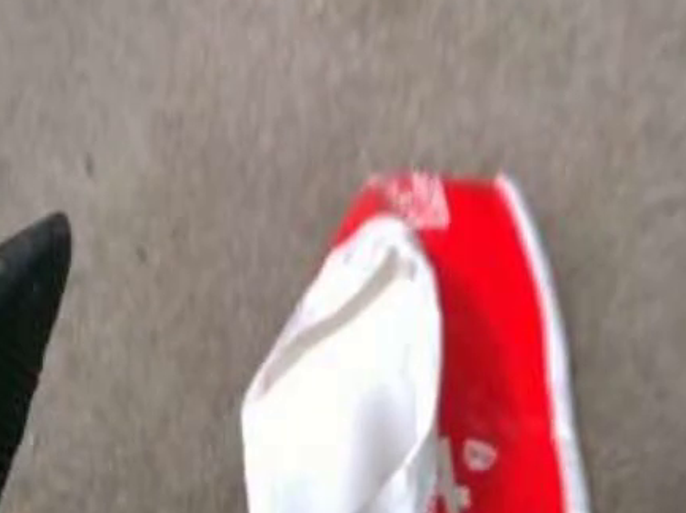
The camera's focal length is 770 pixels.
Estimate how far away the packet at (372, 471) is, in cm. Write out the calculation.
Physical size ~ 9.3 cm
Edges: (246, 487), (578, 445)
Size in pixels = sqrt((578 - 246)**2 + (487 - 445)**2) = 335 px
Depth = focal length * physical size / size in pixels = 770 * 9.3 / 335 = 21.4 cm
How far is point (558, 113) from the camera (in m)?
0.279
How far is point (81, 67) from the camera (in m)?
0.308
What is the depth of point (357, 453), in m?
0.184
